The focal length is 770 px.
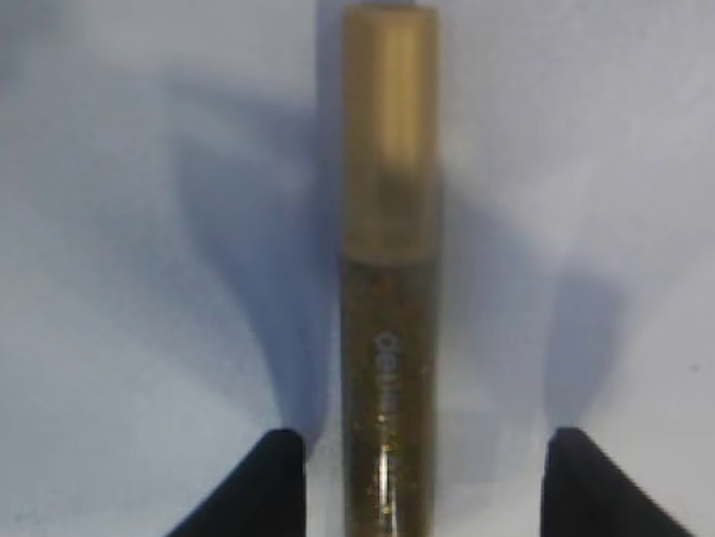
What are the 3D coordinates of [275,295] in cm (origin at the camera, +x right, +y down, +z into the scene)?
(-1.2, 0.4, 11.7)

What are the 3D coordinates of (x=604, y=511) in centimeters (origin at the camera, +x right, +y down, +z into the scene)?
(2.9, 2.9, 8.9)

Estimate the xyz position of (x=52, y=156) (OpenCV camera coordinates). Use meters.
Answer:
(-0.041, -0.015, 0.109)

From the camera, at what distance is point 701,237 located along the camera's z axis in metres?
0.113

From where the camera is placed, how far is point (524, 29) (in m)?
0.102

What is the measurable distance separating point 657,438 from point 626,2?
0.071 m

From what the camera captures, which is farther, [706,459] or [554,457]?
[706,459]

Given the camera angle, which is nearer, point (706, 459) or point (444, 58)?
point (444, 58)

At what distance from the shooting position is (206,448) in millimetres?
127

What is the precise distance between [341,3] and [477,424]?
0.225ft

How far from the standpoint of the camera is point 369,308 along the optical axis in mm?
106

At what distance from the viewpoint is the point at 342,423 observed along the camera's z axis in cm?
11.6

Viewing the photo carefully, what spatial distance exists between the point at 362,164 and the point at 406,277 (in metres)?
0.016

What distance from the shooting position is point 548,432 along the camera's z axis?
0.416 feet

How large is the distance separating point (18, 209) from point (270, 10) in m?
0.045

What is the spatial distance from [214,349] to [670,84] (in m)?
0.077

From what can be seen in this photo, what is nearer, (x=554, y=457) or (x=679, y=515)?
(x=554, y=457)

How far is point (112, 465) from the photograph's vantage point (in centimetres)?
12.9

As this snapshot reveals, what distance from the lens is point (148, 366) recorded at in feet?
0.399

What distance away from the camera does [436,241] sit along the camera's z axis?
0.109 metres
